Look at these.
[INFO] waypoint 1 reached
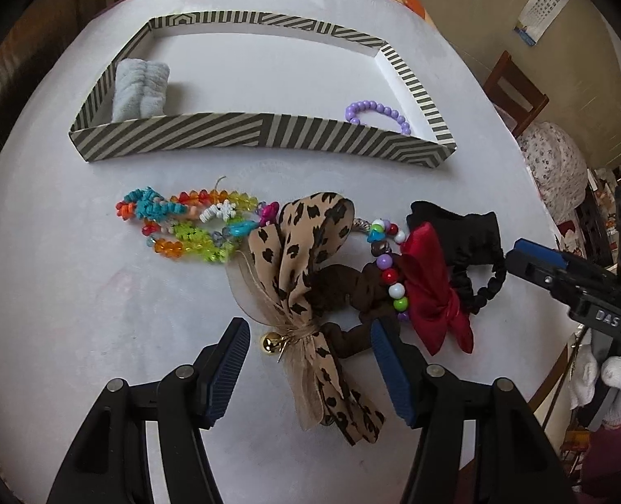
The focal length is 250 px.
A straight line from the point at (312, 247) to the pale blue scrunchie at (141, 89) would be 168 millimeters long.
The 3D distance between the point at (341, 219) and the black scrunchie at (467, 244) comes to 108 millimeters.
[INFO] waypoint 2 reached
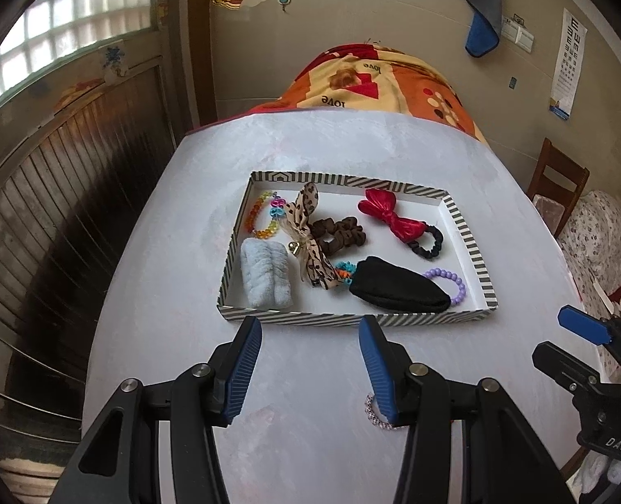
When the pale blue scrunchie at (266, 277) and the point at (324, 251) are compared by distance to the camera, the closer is the pale blue scrunchie at (266, 277).
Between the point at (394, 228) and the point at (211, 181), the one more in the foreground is the point at (394, 228).
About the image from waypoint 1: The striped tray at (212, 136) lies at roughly 150 millimeters from the camera.
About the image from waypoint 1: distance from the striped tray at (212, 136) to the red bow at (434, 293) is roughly 176 millimeters
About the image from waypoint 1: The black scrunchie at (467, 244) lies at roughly 161 millimeters from the camera.
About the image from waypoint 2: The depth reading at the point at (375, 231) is 349 millimeters.
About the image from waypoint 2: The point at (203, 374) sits 72 millimeters from the camera.
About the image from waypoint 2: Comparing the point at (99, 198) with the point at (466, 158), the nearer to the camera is the point at (99, 198).
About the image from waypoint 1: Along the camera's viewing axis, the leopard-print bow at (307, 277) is 120 millimeters out.
